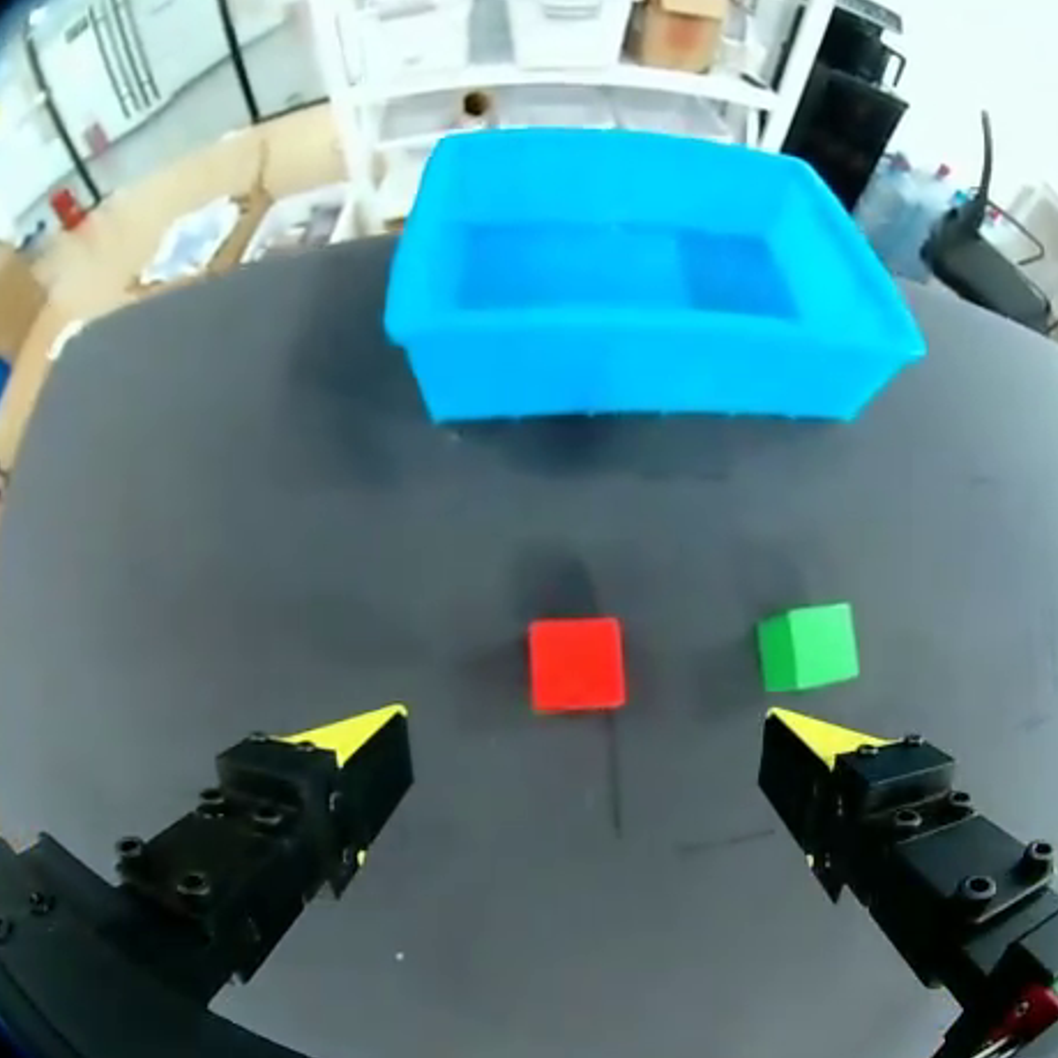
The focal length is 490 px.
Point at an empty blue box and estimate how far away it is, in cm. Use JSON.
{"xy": [646, 296], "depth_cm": 25.0}
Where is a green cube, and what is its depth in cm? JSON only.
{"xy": [810, 646], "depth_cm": 16.7}
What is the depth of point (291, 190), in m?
1.179
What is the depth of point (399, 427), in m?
0.212
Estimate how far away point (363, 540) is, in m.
0.193
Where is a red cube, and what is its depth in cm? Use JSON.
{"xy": [577, 660], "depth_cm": 15.9}
